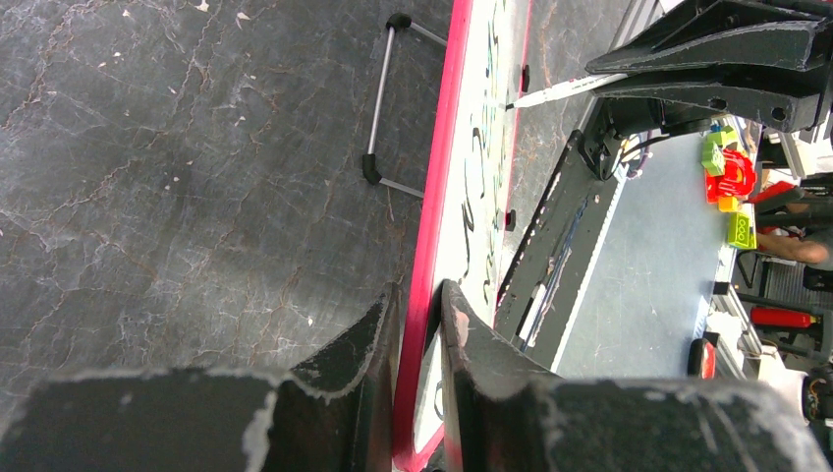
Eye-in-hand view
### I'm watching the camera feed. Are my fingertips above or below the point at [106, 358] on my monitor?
Above

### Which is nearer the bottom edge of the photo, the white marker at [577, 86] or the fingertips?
The fingertips

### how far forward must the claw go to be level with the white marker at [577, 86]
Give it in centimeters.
18.0 cm

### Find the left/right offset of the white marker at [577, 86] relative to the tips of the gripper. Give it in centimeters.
Right: 10.8 cm

